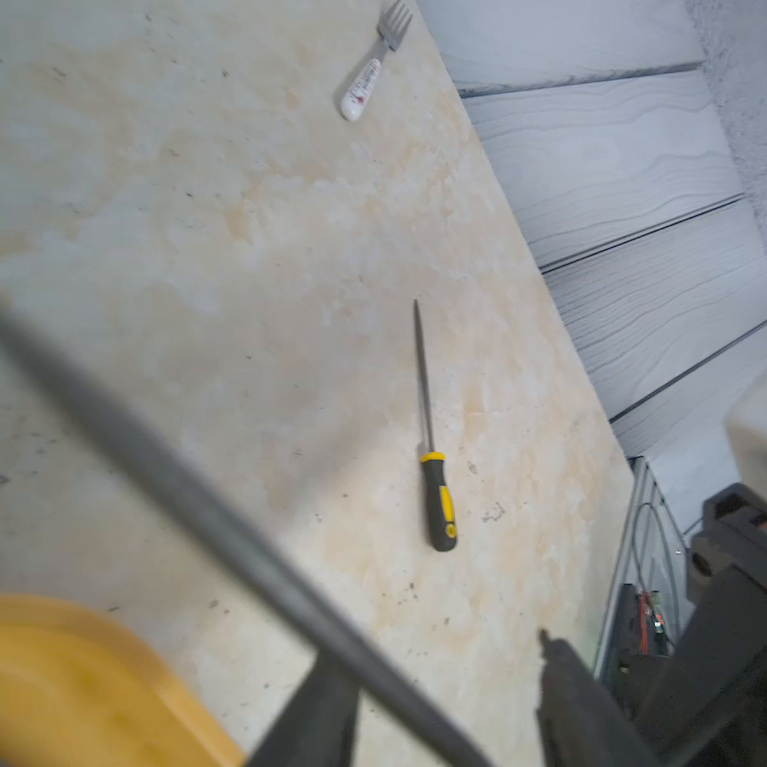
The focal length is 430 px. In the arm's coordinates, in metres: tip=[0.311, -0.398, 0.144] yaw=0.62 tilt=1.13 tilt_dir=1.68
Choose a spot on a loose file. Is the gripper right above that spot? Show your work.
Loose file: at (437, 498)
Going straight down, the gripper lands at: (209, 630)
Gap right in the picture: about 0.127 m
Gap up in the picture: about 0.069 m
Picture right, in the arm's axes = (cos(yaw), sin(yaw)) = (cos(0.62), sin(0.62)) = (0.814, 0.581)
Picture up, in the arm's axes = (-sin(yaw), cos(yaw)) = (-0.581, 0.814)
Move = gap right * picture right + gap up * picture up = 0.127 * (0.814, 0.581) + 0.069 * (-0.581, 0.814) = (0.063, 0.130) m
New position = tip + move = (0.311, -0.398) + (0.063, 0.130) = (0.374, -0.268) m
Length of the move = sqrt(0.063^2 + 0.130^2) = 0.144 m
Lined up (within 0.02 m)? 0.144 >= 0.02, so no
